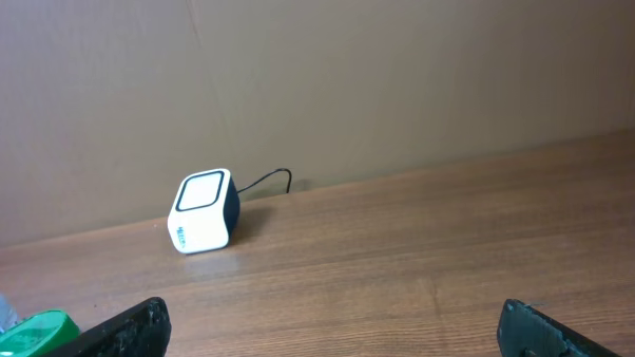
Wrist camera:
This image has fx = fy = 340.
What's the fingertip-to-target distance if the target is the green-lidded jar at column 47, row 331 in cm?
about 32.6 centimeters
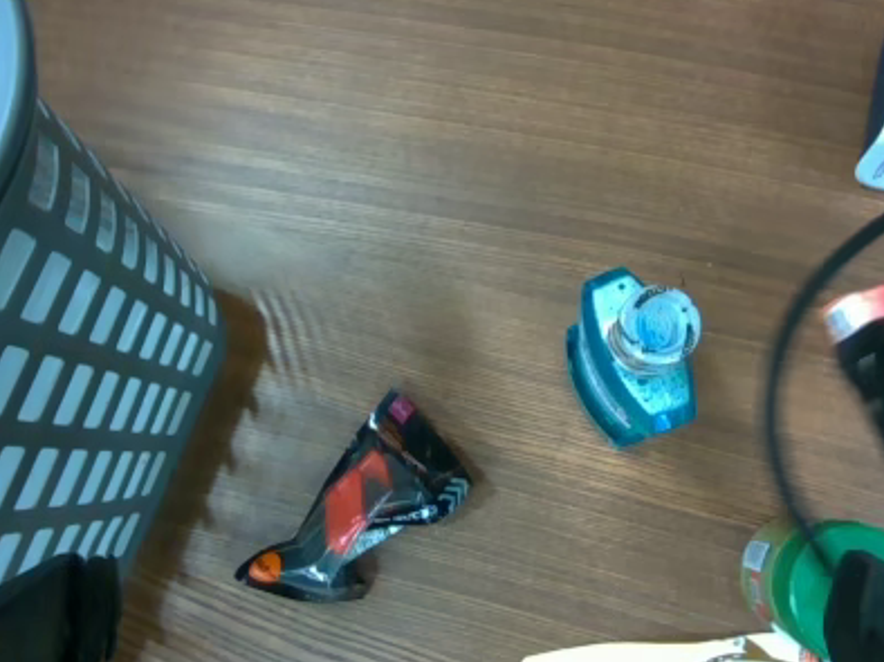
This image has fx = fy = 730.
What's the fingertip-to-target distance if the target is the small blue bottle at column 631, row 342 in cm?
about 19.4 centimeters
